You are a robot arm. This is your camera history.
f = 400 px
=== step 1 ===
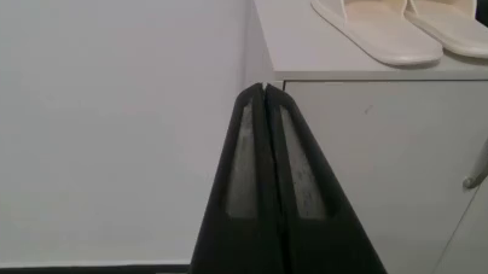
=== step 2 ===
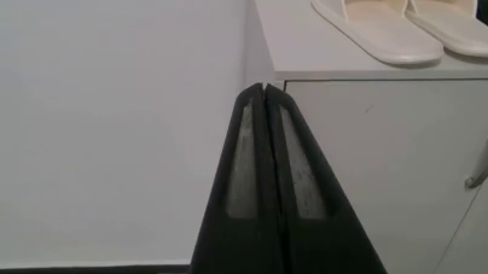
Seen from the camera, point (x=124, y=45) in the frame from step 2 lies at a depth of 544 mm.
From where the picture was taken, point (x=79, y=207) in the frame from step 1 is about 724 mm away.
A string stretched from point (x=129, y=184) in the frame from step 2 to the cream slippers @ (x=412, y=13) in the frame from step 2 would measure 530 mm.
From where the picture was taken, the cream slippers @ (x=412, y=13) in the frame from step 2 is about 378 mm away.
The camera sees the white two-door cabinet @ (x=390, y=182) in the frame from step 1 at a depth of 396 mm.
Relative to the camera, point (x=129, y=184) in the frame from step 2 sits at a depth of 702 mm.
